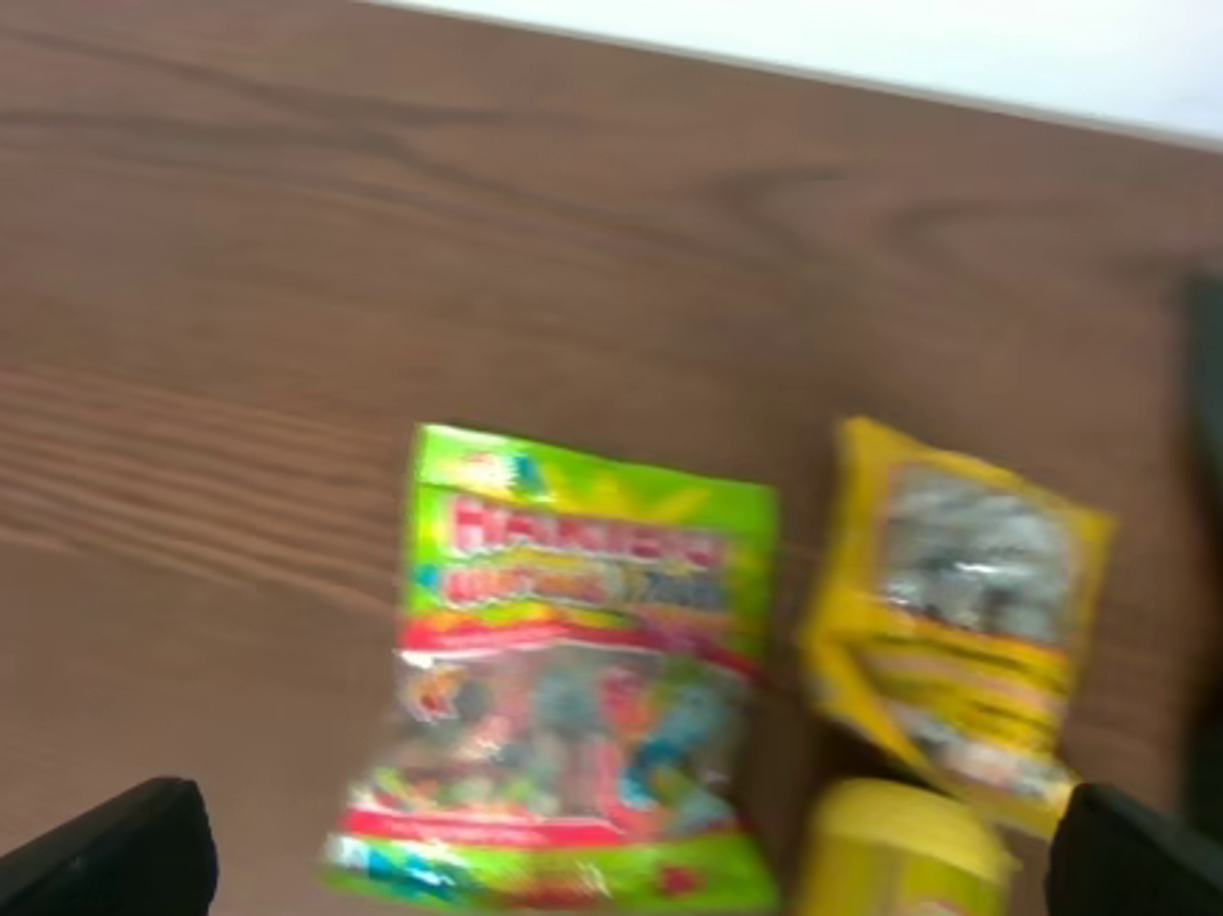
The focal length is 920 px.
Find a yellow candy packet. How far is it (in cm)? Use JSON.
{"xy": [965, 559], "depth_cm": 33.4}
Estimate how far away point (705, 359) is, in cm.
41.0
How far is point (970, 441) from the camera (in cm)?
39.5
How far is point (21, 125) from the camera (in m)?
0.466
